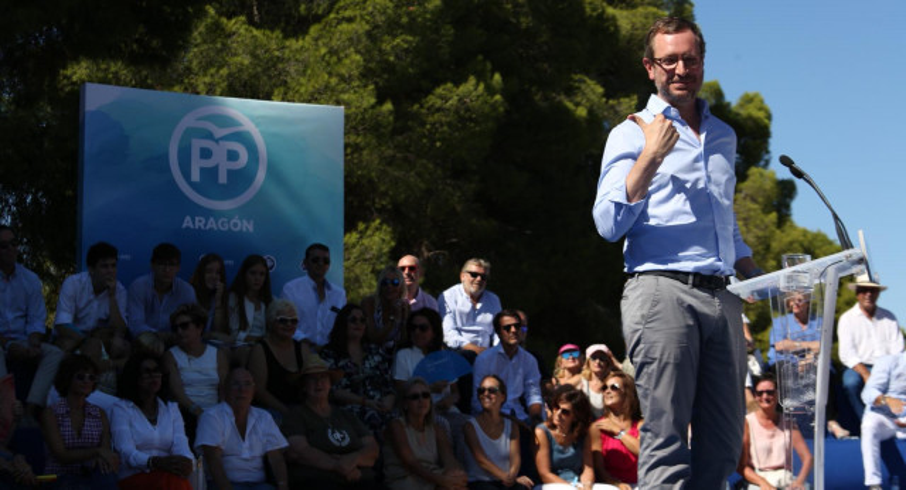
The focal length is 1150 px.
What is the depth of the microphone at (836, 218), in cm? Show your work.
Edges: (785, 154), (852, 248)
True size across the view ~ 36.0 cm
Size in pixels = sqrt((852 - 785)**2 + (248 - 154)**2) = 115 px
Distance = focal length * true size / size in pixels = 1150 * 36.0 / 115 = 360.0 cm
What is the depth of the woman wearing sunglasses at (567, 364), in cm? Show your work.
Edges: (572, 343), (563, 384)
True size across the view ~ 35.5 cm
Size in pixels = sqrt((572 - 563)**2 + (384 - 343)**2) = 42 px
Distance = focal length * true size / size in pixels = 1150 * 35.5 / 42 = 972.0 cm
